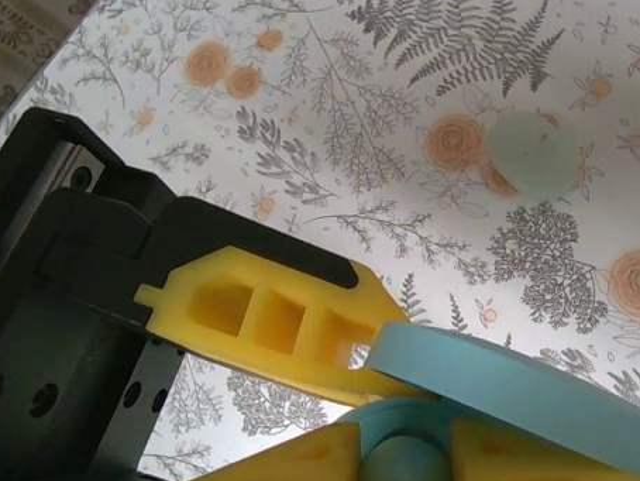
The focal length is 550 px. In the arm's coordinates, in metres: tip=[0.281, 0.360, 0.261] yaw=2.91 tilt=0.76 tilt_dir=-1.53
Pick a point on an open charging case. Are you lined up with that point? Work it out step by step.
Open charging case: pixel (549, 406)
Going straight down, the gripper lands at: (404, 446)
Offset right in the image ~ 0.024 m
Offset up in the image ~ 0.007 m
Image right, in the arm's axes = (cos(yaw), sin(yaw)) = (cos(2.91), sin(2.91)) = (-0.973, 0.230)
Image up, in the arm's axes = (-sin(yaw), cos(yaw)) = (-0.230, -0.973)
Move = offset right * image right + offset up * image up = 0.024 * (-0.973, 0.230) + 0.007 * (-0.230, -0.973) = (-0.025, -0.001) m
New position = tip + move = (0.281, 0.360) + (-0.025, -0.001) = (0.256, 0.359) m
Length of the move = sqrt((-0.025)**2 + (-0.001)**2) = 0.025 m
Lined up (within 0.02 m)? 0.025 >= 0.02, so no
